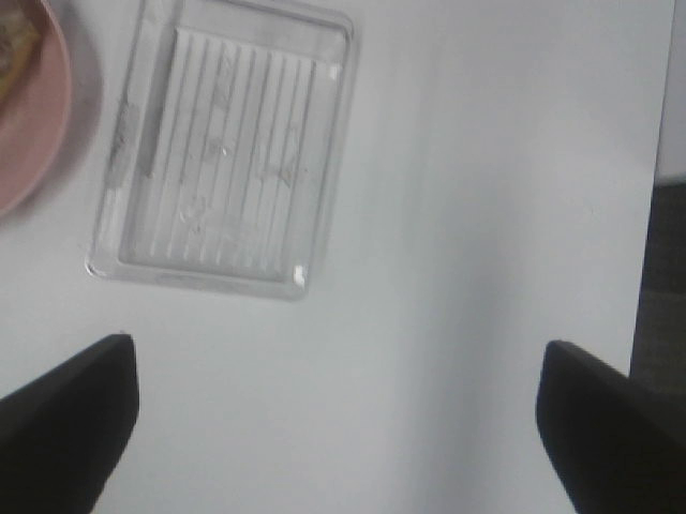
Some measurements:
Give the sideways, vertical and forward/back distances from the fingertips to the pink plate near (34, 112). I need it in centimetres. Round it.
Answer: left by 19, up by 2 and forward by 26
